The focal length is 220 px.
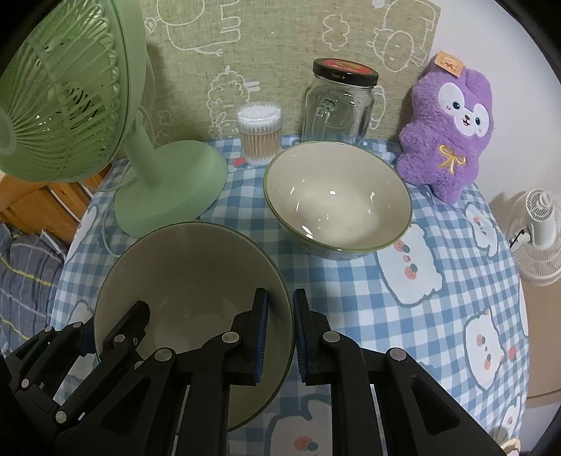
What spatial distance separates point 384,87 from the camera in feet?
0.745

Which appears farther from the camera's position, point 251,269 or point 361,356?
point 251,269

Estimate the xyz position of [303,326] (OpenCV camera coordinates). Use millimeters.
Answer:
(10, 35, 85)

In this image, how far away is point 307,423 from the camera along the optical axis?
0.424 feet

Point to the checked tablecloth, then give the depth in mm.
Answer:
(403,301), 182 mm

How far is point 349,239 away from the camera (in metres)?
0.191

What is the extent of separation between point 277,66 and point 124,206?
0.269 metres

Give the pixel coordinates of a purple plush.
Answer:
(452, 123)

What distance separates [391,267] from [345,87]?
0.188m

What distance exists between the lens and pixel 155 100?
0.234m

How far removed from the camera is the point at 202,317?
6.02 inches

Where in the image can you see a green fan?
(70, 91)

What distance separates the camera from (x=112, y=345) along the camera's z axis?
8.3 centimetres

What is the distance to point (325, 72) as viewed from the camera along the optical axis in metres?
0.160

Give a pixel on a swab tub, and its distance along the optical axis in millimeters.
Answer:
[259,133], 229 millimeters

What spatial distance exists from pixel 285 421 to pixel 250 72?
384 mm

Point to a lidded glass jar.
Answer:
(340, 102)

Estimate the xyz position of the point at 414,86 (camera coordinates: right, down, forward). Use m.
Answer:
(0.191, -0.217, 0.199)

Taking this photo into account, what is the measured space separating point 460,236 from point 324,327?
0.267m

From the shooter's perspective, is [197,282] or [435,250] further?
[435,250]

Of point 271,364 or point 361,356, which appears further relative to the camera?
point 271,364

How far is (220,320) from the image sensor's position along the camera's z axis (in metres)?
0.152
